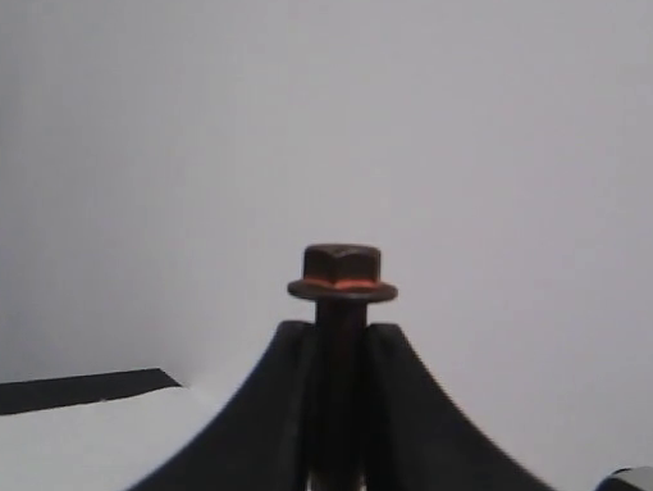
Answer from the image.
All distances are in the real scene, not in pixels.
d(the point at x=178, y=399, the point at x=341, y=453):
804 mm
the point at x=651, y=137 depth from viewpoint:
653 mm
the point at x=435, y=489 depth from viewpoint:
69 mm
the point at x=359, y=477 depth value:
119 mm
the point at x=350, y=166 camera range:
826 mm
distance between the point at x=435, y=489 and the point at x=371, y=191:
747 mm
the point at x=371, y=191 vs the point at x=341, y=453 closest:
the point at x=341, y=453
the point at x=178, y=399 camera distance:
875 mm
